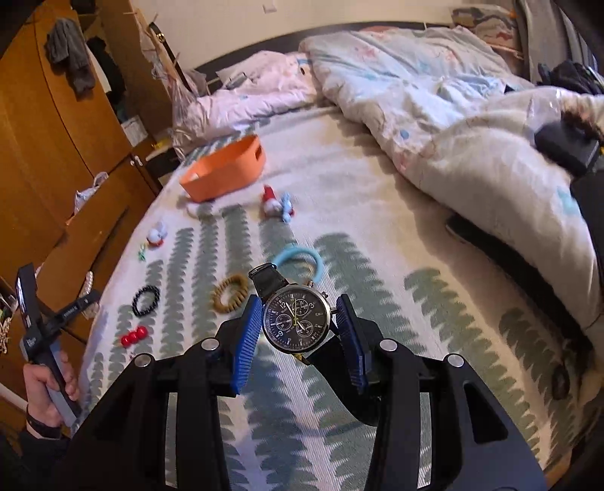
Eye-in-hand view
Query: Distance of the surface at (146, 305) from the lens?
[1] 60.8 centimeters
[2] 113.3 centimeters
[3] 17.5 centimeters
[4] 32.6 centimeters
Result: [4]
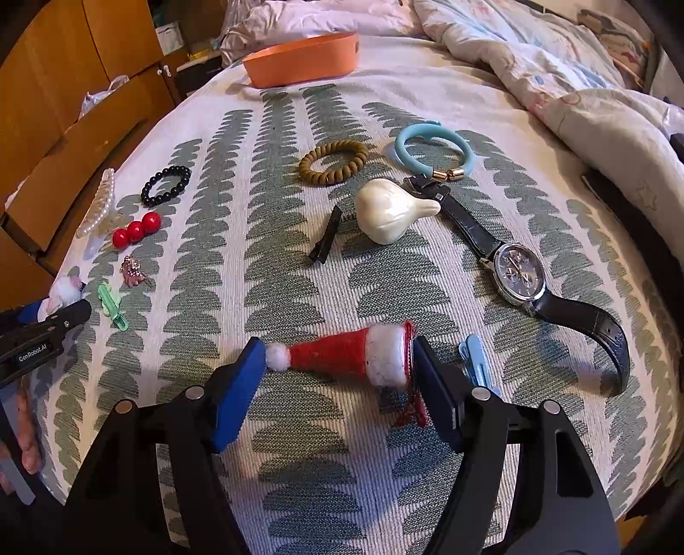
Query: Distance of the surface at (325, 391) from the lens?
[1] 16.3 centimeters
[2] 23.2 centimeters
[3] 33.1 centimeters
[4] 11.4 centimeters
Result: [4]
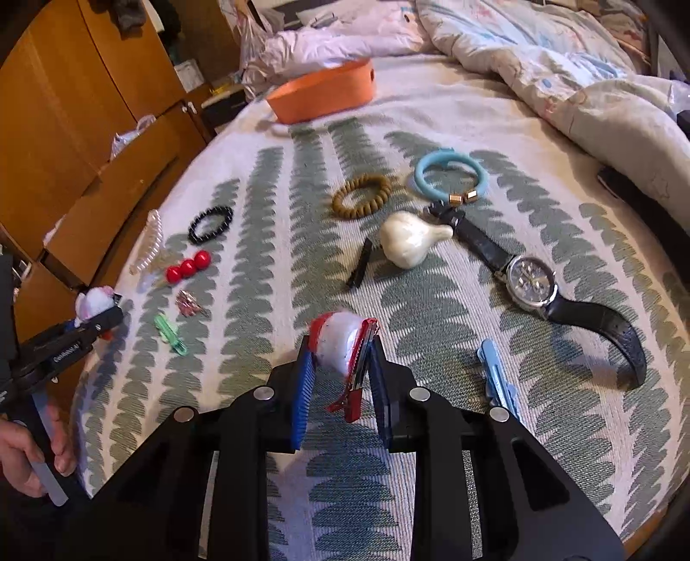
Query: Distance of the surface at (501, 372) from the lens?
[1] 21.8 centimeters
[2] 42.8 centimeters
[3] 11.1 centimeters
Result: [3]
